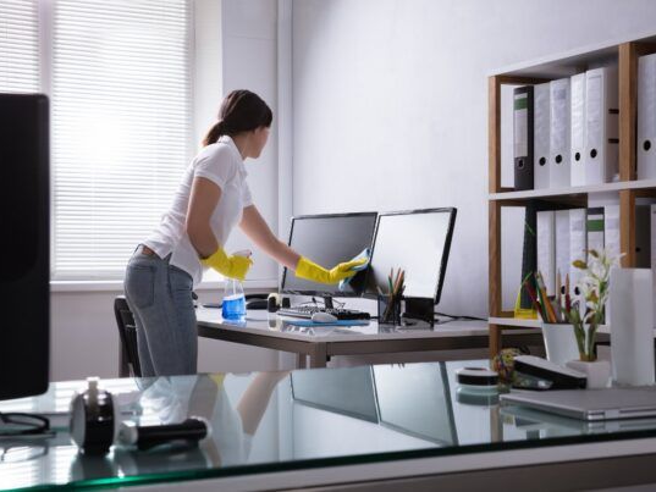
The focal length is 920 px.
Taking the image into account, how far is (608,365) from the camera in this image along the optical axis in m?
1.54

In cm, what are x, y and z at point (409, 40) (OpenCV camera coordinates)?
(35, -87, 393)

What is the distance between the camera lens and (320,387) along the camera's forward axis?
161cm

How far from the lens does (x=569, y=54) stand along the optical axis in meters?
2.54

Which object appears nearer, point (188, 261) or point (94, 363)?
point (188, 261)

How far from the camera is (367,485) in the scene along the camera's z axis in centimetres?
106

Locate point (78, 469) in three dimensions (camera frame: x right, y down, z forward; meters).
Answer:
(-0.27, 0.25, 1.01)

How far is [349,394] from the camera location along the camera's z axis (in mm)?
1537

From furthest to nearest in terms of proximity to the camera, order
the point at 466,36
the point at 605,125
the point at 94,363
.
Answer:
the point at 94,363, the point at 466,36, the point at 605,125

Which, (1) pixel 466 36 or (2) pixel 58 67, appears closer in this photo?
(1) pixel 466 36

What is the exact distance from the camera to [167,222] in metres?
3.03

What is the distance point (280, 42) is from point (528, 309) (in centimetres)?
260

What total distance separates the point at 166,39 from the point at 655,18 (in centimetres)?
292

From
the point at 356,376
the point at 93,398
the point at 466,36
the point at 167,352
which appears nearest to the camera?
the point at 93,398

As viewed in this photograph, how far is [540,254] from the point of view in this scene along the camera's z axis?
2724mm

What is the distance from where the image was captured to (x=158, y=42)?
493 centimetres

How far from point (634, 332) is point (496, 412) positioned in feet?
1.21

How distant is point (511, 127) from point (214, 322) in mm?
1274

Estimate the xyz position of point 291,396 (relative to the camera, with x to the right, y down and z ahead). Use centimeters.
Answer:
(-6, 25, 152)

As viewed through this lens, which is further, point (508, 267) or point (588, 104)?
point (508, 267)

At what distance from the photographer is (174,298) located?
116 inches

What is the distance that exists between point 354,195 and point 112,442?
3.29m

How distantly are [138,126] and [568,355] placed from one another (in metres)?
3.59
